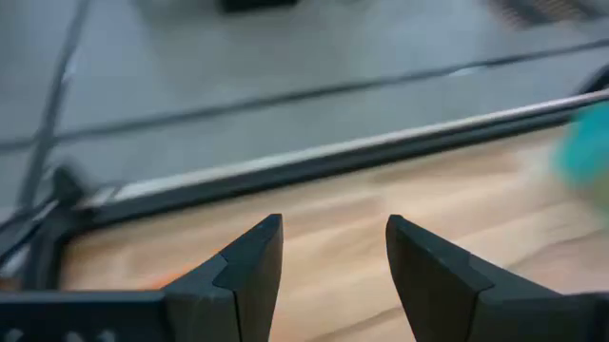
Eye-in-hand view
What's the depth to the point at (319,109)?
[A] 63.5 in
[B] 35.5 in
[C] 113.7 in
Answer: A
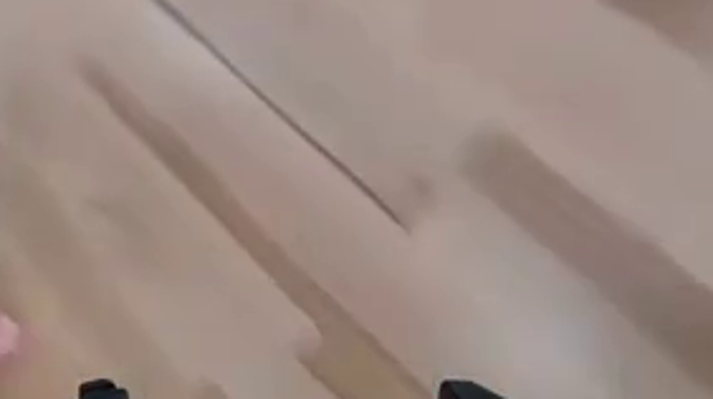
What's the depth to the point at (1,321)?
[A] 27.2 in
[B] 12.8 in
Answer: B
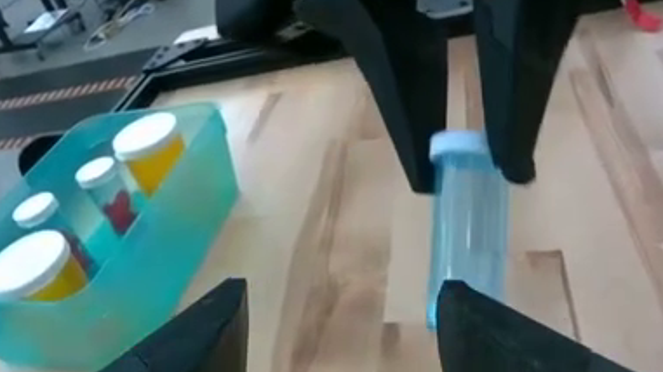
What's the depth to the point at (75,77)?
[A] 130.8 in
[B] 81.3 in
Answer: A
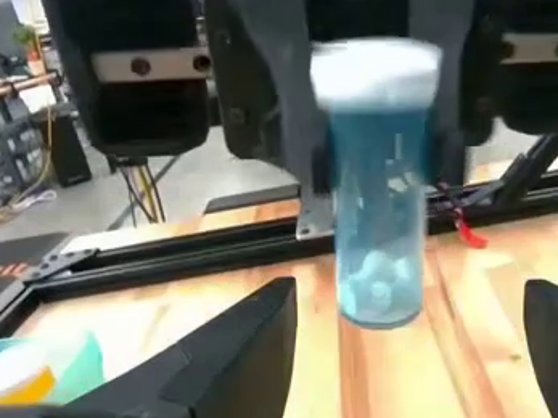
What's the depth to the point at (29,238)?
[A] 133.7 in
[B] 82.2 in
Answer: A
